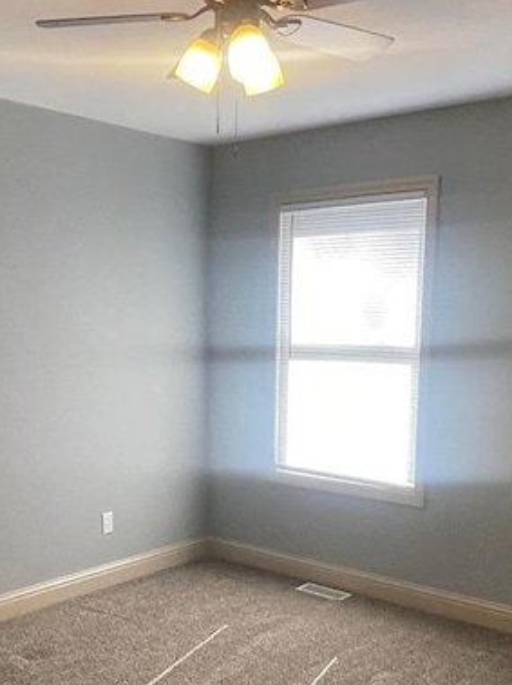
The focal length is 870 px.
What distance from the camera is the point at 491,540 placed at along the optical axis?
4062 mm

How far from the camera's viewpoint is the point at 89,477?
4.41 m

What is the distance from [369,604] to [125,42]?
2.82 meters

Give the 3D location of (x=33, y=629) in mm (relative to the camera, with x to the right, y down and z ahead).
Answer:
(-1026, 1321, 3823)

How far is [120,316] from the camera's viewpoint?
457 centimetres

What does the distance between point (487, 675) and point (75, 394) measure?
7.62ft

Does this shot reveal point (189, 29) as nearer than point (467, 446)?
Yes

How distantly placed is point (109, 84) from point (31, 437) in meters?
1.63

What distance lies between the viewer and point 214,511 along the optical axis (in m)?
5.14

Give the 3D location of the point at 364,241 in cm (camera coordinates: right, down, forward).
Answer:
(54, -49, 454)

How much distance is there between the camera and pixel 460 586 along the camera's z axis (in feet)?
13.6

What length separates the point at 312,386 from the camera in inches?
187

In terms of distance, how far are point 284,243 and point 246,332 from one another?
0.53 m

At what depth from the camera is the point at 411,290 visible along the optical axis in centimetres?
438

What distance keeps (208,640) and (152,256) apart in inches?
81.7

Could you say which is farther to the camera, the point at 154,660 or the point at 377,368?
the point at 377,368

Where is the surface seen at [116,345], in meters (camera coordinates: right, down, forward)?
(-0.74, 0.02, 4.56)

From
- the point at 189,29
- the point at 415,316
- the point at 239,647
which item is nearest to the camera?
the point at 189,29

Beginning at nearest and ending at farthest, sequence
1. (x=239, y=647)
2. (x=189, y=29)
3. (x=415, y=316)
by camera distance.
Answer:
(x=189, y=29) → (x=239, y=647) → (x=415, y=316)

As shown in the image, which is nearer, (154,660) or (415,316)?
(154,660)

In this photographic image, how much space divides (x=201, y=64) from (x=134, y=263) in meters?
2.32

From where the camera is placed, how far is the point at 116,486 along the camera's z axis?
456 cm

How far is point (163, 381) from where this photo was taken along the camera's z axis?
15.9 feet
